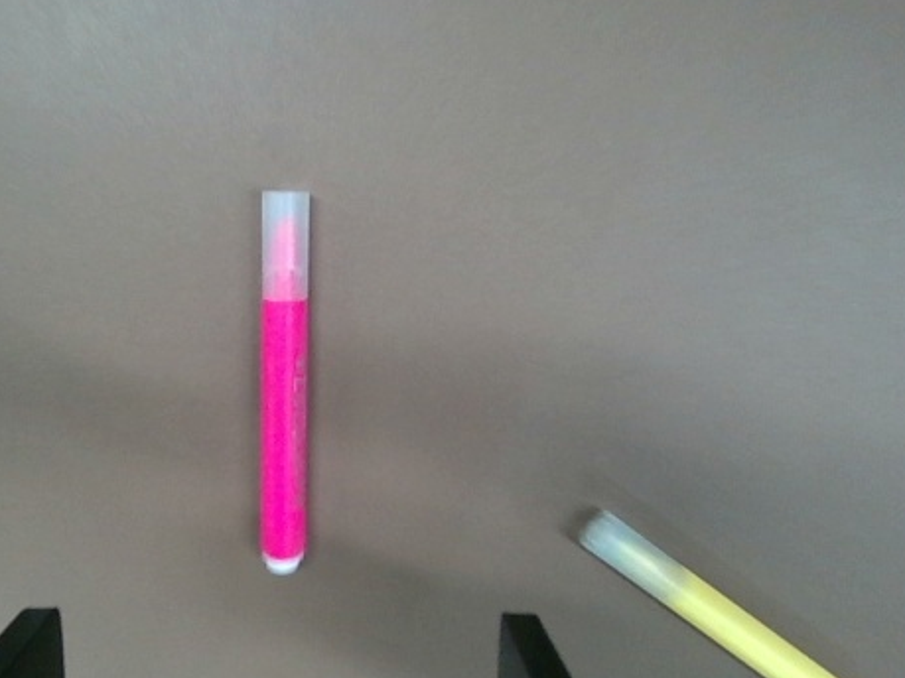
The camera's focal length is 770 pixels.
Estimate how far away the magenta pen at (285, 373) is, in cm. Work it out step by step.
Real size ≈ 13.4 cm
Edges: (285, 192), (285, 574)
Size in pixels = 574 − 192 = 382 px
Depth = focal length × real size ÷ size in pixels = 770 × 13.4 ÷ 382 = 27.0 cm
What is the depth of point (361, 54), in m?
0.244
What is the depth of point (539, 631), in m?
0.139
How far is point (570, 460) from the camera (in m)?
0.270
